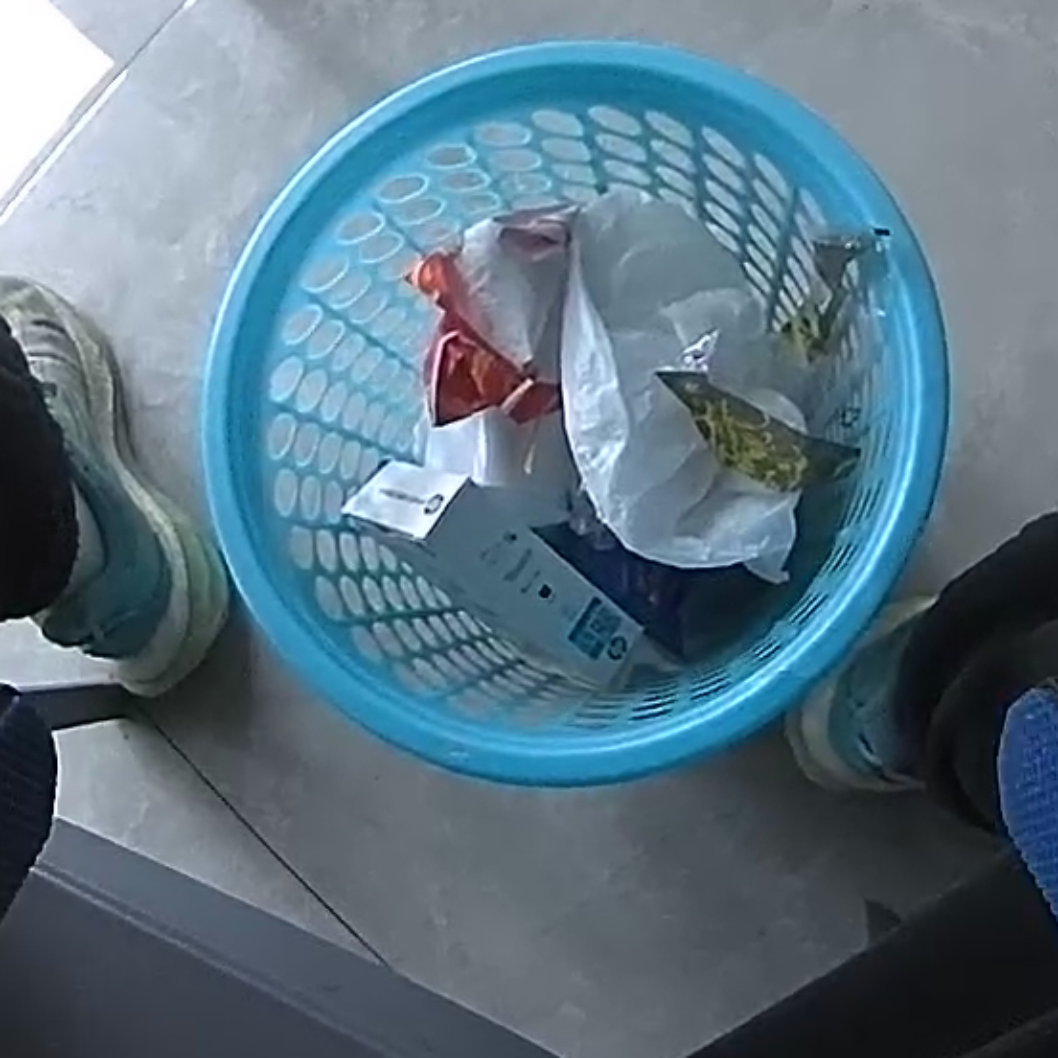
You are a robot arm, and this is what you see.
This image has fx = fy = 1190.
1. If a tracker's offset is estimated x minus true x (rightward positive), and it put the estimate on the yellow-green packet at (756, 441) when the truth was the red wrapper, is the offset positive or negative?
positive
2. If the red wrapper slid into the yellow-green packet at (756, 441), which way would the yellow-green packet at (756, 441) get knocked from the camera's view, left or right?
right
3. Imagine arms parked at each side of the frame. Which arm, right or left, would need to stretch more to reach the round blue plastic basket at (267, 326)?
right
